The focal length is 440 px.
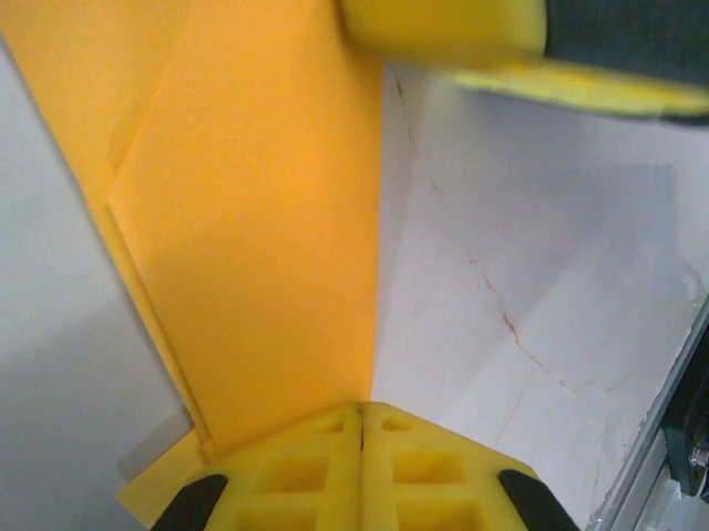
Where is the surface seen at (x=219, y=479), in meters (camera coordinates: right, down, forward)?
(-0.020, 0.031, 0.063)

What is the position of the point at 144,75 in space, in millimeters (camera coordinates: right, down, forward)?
(-30, -27, 61)

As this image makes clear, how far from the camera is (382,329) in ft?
0.321

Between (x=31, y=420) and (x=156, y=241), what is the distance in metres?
0.030

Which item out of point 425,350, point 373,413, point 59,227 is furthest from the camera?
point 425,350

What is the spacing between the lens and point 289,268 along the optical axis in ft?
0.263

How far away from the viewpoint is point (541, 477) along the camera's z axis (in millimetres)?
153

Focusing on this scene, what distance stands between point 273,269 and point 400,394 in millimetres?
47

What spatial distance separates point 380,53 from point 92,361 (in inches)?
2.75

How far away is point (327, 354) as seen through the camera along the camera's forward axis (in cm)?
8.8

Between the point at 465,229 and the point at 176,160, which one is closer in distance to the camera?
the point at 176,160

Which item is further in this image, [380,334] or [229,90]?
[380,334]

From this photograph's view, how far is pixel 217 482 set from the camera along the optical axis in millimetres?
62

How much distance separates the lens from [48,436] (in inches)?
2.39

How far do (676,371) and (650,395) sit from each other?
0.122 feet

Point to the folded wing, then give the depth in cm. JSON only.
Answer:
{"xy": [255, 221], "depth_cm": 7.5}

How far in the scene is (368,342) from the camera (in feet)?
0.311

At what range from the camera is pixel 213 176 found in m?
0.069
